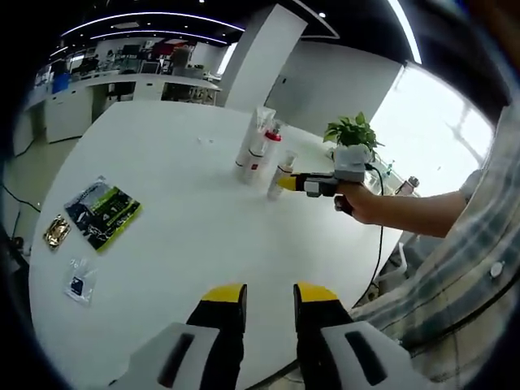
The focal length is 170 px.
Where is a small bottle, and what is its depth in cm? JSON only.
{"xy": [284, 170], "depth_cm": 36.9}
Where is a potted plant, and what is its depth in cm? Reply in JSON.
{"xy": [349, 132], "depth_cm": 89.1}
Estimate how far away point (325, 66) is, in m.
2.235
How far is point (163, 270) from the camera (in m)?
0.189
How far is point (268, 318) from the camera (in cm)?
20.1
